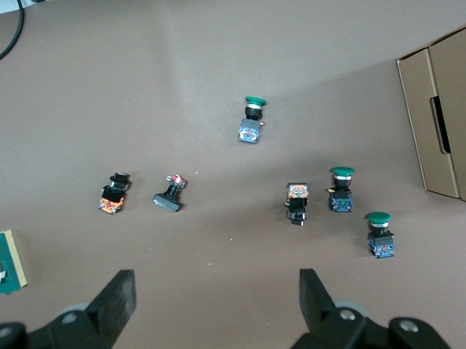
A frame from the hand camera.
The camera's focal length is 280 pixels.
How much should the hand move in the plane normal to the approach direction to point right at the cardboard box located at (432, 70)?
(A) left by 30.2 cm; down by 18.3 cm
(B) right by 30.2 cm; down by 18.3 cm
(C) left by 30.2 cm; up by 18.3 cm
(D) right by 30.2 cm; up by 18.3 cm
D
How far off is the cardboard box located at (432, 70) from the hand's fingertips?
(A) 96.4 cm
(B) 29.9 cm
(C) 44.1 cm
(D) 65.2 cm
C
